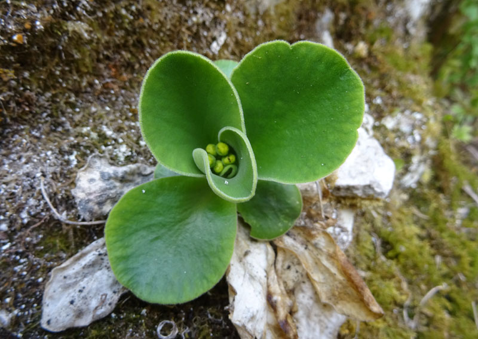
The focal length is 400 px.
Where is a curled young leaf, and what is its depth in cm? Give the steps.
Location: (244, 168)
Opposite edges: (224, 127), (238, 202)
Apparent size = √((238 − 224)² + (202 − 127)²) = 76 px
Real size ≈ 2.3 cm
Distance = focal length × real size / apparent size = 400 × 2.3 / 76 = 12.1 cm
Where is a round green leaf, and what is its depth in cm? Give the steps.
Location: (299, 109)
Opposite edges: (285, 42), (313, 179)
Apparent size = √((313 − 285)² + (179 − 42)²) = 140 px
Real size ≈ 4.3 cm
Distance = focal length × real size / apparent size = 400 × 4.3 / 140 = 12.3 cm
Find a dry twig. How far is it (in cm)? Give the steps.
Location: (58, 214)
Opposite edges: (40, 188), (98, 224)
Apparent size = √((98 − 40)² + (224 − 188)²) = 68 px
Real size ≈ 2.3 cm
Distance = focal length × real size / apparent size = 400 × 2.3 / 68 = 13.5 cm
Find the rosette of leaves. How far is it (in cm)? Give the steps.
Location: (266, 144)
Opposite edges: (119, 281), (327, 48)
Apparent size = √((327 − 119)² + (281 − 48)²) = 312 px
Real size ≈ 9.8 cm
Distance = focal length × real size / apparent size = 400 × 9.8 / 312 = 12.6 cm
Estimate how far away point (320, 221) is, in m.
0.158
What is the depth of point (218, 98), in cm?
12.4
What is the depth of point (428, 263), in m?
0.192
